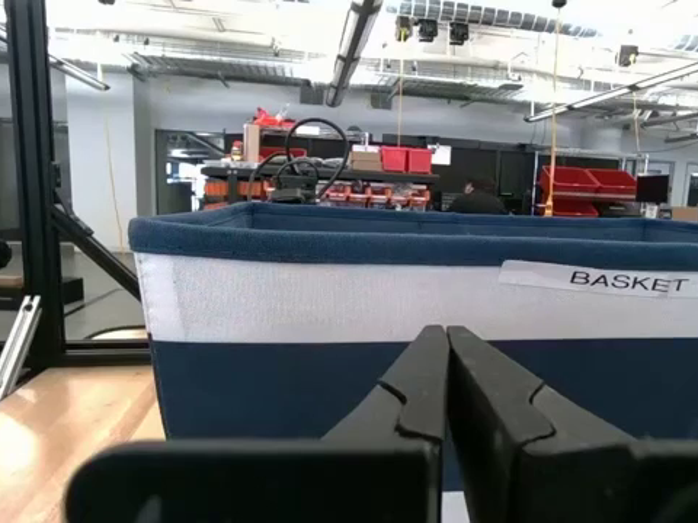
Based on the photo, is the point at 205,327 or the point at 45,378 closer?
the point at 205,327

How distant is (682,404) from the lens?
5.91 inches

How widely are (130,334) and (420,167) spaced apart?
1.65 meters

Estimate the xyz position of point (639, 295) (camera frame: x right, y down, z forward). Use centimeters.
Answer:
(9.3, 1.1, 14.2)

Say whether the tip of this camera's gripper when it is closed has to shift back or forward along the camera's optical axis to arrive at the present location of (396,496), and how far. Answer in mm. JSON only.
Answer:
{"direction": "back", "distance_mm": 73}

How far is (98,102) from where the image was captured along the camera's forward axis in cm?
507.5

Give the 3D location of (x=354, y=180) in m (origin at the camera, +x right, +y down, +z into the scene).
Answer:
(0.029, -0.368, 2.159)

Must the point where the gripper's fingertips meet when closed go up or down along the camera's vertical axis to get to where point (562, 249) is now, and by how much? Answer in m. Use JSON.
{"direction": "up", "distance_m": 0.023}

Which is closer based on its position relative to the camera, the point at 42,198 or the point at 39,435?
the point at 39,435

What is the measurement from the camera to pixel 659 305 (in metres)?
0.14

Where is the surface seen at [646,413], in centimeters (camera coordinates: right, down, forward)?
(10.1, 5.2, 15.0)

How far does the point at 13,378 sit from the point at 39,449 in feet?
0.62

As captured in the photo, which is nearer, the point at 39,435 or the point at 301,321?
the point at 301,321

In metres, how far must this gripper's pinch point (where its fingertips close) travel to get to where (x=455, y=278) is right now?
0.04

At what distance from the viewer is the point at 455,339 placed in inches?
3.65

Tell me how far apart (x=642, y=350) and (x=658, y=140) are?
5.77 metres

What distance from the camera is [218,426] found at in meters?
0.15

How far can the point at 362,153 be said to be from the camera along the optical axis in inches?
84.57

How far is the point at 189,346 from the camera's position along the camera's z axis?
14.4cm

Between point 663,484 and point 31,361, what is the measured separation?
32.41 inches

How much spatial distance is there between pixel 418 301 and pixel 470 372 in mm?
65

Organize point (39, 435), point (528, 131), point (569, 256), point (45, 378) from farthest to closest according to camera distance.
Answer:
point (528, 131)
point (45, 378)
point (39, 435)
point (569, 256)

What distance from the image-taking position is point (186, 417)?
0.483ft

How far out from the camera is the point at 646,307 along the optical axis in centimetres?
14.3

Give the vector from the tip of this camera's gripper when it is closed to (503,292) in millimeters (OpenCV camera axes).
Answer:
(26, -9, 33)

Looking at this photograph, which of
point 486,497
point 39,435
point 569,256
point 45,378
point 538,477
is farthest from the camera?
point 45,378

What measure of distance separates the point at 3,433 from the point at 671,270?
2.081ft
